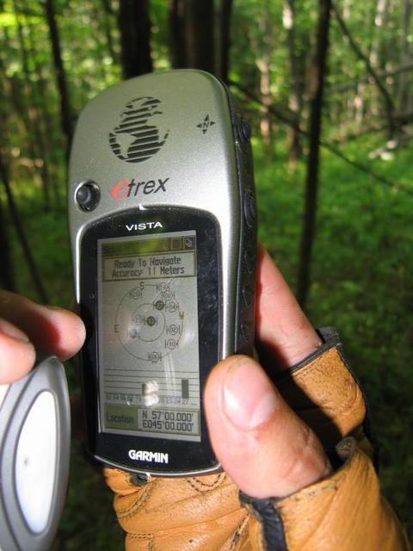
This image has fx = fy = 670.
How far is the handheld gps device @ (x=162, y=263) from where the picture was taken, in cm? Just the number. 18
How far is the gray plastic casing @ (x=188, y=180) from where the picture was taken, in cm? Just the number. 18
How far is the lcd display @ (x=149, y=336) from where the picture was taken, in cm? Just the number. 18
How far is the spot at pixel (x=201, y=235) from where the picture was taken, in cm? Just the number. 18
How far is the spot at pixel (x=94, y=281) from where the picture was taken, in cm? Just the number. 19
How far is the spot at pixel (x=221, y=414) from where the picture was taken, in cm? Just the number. 15
